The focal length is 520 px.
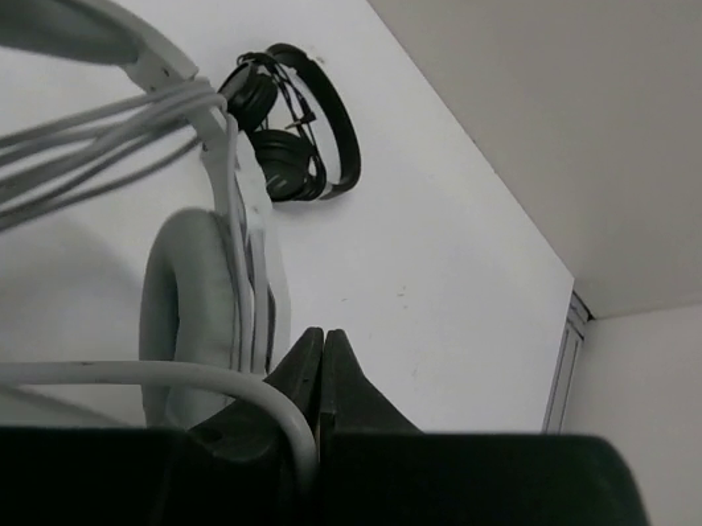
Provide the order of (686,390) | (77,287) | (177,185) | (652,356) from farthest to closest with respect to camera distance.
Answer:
(652,356) → (686,390) → (177,185) → (77,287)

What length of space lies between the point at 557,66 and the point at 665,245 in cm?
30.1

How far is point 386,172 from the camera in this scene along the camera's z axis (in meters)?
0.602

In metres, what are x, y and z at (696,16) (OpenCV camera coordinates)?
(0.340, -0.243, 0.514)

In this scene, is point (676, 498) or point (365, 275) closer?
point (365, 275)

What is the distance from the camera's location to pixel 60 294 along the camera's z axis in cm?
34.9

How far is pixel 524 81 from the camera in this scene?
2.101ft

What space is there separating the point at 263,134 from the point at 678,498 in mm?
613

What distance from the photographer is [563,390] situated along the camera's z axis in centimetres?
76.2

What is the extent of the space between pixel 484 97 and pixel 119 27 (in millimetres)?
564

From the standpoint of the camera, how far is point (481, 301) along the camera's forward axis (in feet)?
2.174

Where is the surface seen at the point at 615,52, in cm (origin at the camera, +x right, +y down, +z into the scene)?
(28.9, -23.0, 57.0)

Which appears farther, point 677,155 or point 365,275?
point 677,155

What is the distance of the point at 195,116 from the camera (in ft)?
0.725

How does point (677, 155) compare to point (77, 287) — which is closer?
point (77, 287)

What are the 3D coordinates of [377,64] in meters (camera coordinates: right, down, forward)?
(0.032, -0.244, 0.640)

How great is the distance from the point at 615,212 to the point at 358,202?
388mm

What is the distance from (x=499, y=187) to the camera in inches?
29.76

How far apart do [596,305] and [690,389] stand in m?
0.205

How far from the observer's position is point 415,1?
630mm

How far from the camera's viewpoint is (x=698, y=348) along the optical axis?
0.715 metres

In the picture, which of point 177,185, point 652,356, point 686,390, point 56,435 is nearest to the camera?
point 56,435
